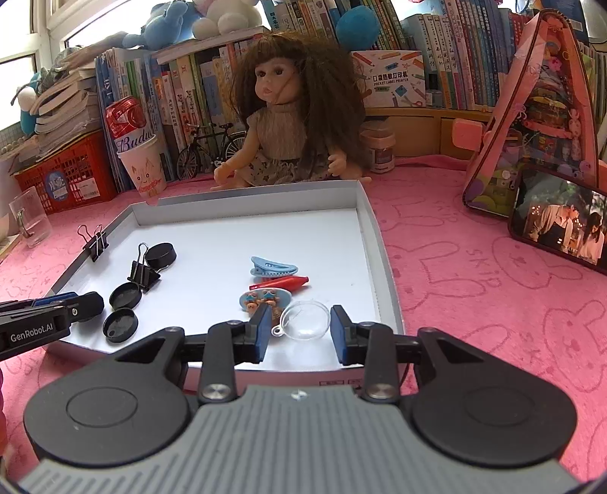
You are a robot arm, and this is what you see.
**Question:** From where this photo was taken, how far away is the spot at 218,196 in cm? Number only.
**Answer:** 32.6

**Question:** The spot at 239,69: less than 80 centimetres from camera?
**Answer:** Yes

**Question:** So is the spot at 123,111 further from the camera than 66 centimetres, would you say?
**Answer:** No

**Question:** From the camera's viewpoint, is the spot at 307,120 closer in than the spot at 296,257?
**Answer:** No

